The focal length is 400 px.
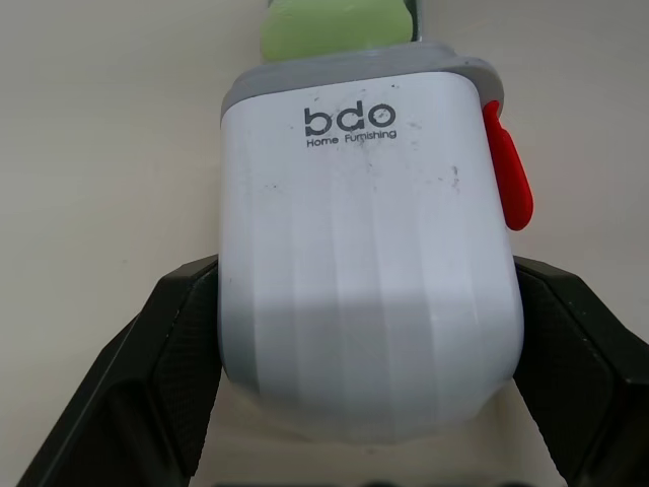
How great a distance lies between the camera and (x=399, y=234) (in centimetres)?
7.3

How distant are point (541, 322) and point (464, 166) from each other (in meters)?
0.03

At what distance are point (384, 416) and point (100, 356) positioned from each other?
0.159 feet

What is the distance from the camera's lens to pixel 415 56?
0.292ft

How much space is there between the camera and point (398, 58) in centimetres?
8.8

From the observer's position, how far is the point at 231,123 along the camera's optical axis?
0.09 metres

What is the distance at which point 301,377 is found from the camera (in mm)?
71

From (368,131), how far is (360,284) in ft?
0.11

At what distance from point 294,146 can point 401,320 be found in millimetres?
42

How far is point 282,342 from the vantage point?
0.233 ft

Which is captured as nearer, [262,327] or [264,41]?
[262,327]

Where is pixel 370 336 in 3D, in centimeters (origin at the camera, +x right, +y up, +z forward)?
(0.8, -1.6, 6.9)

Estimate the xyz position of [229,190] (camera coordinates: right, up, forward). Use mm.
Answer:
(-21, 11, 84)

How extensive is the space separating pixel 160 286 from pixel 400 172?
0.05 meters

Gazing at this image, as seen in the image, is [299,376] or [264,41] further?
[264,41]

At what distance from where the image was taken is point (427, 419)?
0.07 metres

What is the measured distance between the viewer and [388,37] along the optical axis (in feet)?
0.36

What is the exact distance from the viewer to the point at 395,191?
7.6 cm

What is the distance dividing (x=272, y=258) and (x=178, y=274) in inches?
0.87

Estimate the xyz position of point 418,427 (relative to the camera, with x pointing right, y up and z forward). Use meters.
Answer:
(0.016, -0.033, 0.071)
